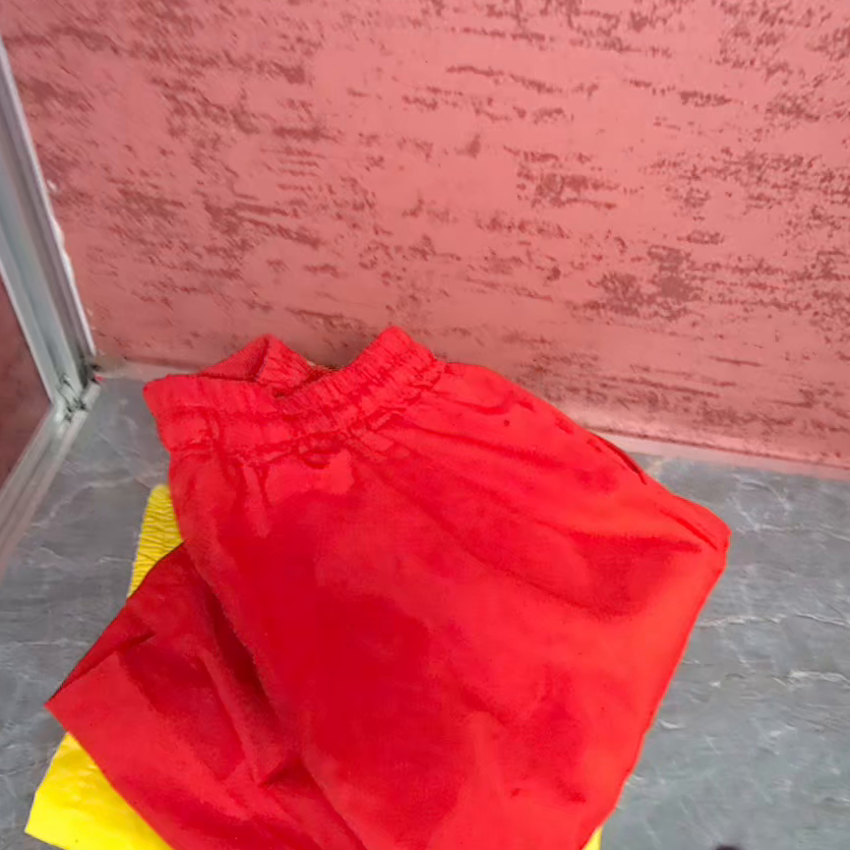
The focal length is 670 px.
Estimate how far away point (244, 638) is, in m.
0.291
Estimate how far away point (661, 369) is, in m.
0.497
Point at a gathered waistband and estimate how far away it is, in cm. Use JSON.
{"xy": [263, 401], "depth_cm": 36.9}
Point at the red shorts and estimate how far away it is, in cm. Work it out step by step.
Location: (368, 689)
Edges: (156, 566), (625, 779)
Size in pixels = √((625 − 156)² + (779 − 566)²) = 515 px
Physical size ≈ 24.7 cm
Depth = focal length × physical size ÷ size in pixels = 670 × 24.7 ÷ 515 = 32.1 cm
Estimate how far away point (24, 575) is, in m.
0.416
